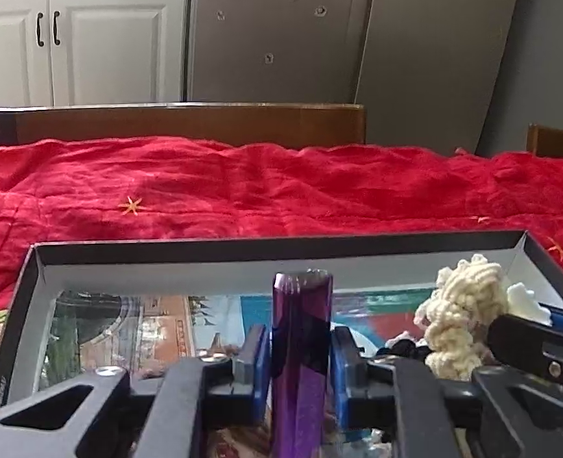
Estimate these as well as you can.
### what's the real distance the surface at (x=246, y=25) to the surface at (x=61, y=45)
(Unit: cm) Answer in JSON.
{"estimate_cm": 68.0}

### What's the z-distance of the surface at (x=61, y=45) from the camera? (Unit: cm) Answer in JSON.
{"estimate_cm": 138.2}

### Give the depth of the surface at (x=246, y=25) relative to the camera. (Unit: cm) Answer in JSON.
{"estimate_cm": 113.8}

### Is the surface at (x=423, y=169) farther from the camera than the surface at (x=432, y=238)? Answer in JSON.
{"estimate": true}

